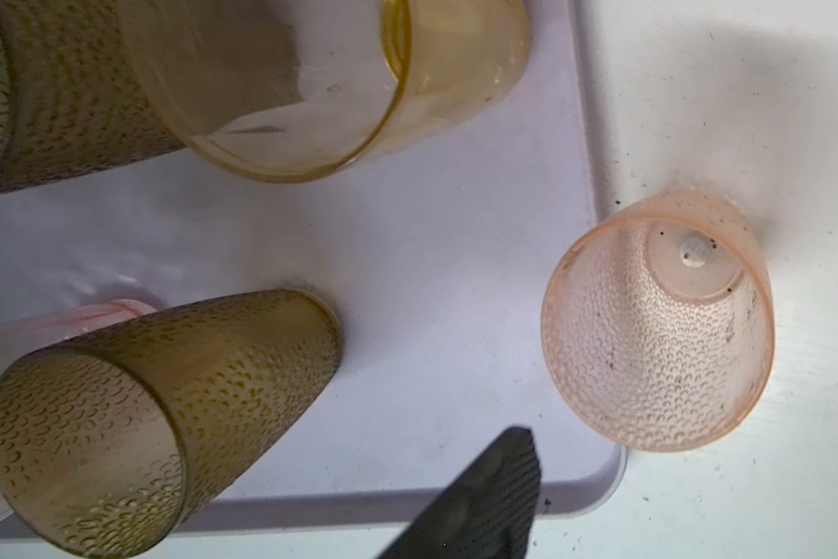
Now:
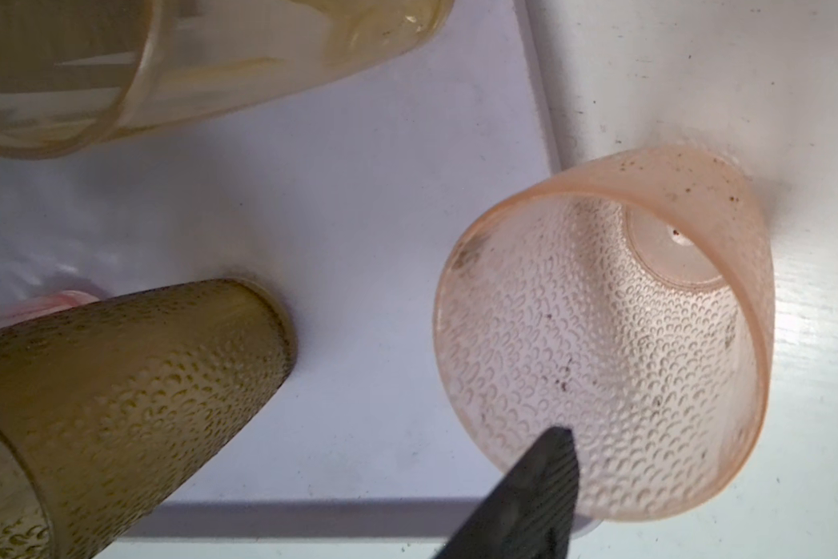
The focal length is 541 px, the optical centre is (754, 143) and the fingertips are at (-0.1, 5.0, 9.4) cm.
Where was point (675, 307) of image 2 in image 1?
[683, 315]
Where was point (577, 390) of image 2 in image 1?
[620, 369]
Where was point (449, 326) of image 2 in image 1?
[551, 310]
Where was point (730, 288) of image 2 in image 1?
[737, 295]
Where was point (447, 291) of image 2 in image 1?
[555, 285]
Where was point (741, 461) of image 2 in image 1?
[750, 407]
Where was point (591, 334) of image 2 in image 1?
[625, 331]
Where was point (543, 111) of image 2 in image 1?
[591, 159]
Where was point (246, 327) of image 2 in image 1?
[310, 331]
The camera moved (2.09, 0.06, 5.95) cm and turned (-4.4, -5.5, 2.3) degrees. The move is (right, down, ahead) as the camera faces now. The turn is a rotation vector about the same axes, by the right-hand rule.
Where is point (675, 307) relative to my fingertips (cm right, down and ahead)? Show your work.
In image 1: (683, 315)
Lens distortion: small
With the camera's turn undone = (683, 315) rotated by (4.4, 5.5, -2.3) degrees = (742, 271)
Disparity in x = 742 - 675 = 67 px
Pixels from centre = 742 - 754 = -12 px
Depth = (focal length * move right - pixels from centre * move ahead) / disparity = (541 * 2.09 - (-12) * 5.95) / 67 = (1130.69 - (-71.4)) / 67 = 1202.09 / 67 = 17.9 cm
Right of the camera: about -2.6 cm
Down from the camera: about 5.1 cm
Offset = (right, down, depth) - fingertips = (-2.6, 5.1, 17.9) - (-0.1, 5.0, 9.4) = (-2.5, 0.1, 8.5) cm
Between the fingers? no
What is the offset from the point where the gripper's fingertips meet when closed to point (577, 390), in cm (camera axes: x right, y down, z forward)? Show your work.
In image 1: (620, 369)
Lens distortion: small
With the camera's turn undone = (620, 369) rotated by (4.4, 5.5, -2.3) degrees = (685, 322)
Disparity in x = 685 - 577 = 108 px
Pixels from centre = 685 - 754 = -69 px
Depth = (focal length * move right - pixels from centre * move ahead) / disparity = (541 * 2.09 - (-69) * 5.95) / 108 = (1130.69 - (-410.55)) / 108 = 1541.24 / 108 = 14.3 cm
Right of the camera: about -4.7 cm
Down from the camera: about 6.1 cm
Offset = (right, down, depth) - fingertips = (-4.7, 6.1, 14.3) - (-0.1, 5.0, 9.4) = (-4.6, 1.1, 4.9) cm
Between the fingers? no
